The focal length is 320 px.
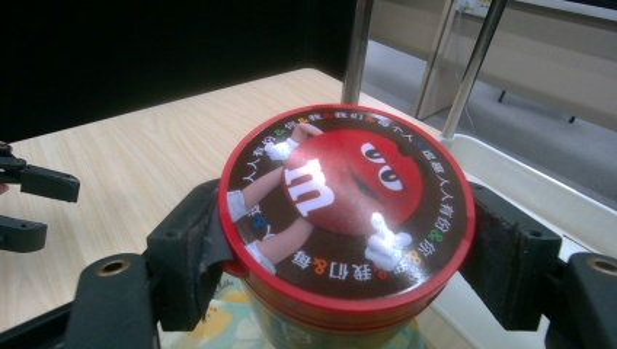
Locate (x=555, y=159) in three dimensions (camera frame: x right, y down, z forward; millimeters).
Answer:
(1232, -75, 1564)

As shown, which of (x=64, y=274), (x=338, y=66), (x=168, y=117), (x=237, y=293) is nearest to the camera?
(x=237, y=293)

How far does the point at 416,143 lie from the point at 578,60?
1552 millimetres

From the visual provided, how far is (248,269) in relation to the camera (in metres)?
0.069

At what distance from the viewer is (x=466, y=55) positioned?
1.451 metres

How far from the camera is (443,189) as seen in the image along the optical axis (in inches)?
3.24

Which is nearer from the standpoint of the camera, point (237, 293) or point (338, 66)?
point (237, 293)

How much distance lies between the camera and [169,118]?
48.1cm

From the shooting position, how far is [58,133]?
0.433 meters

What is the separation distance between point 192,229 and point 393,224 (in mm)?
46

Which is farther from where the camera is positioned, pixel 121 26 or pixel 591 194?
pixel 591 194

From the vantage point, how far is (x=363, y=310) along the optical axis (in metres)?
0.063

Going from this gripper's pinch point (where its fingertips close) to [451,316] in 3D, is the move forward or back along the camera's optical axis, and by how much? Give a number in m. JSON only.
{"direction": "forward", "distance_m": 0.074}

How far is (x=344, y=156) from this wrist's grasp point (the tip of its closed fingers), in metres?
0.028

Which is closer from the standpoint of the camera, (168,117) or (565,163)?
(168,117)

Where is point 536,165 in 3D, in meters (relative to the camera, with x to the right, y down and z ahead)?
(1.103, -0.044, 1.518)

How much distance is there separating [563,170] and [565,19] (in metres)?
0.697

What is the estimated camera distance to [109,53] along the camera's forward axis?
0.660 m

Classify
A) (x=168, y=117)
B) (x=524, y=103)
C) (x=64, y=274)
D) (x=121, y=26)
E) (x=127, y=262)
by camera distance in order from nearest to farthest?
(x=127, y=262) → (x=64, y=274) → (x=168, y=117) → (x=121, y=26) → (x=524, y=103)

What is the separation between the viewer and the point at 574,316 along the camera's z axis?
61 mm

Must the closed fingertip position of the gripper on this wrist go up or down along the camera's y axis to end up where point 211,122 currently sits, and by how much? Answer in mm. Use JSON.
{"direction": "up", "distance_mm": 84}

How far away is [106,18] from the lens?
628mm

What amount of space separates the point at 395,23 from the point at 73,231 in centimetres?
165.9

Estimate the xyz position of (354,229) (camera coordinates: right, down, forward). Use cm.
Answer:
(1.1, 1.3, 7.4)

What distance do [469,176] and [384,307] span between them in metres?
0.340

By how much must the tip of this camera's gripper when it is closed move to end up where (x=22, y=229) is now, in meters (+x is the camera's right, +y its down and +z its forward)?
(-0.206, 0.031, 0.104)
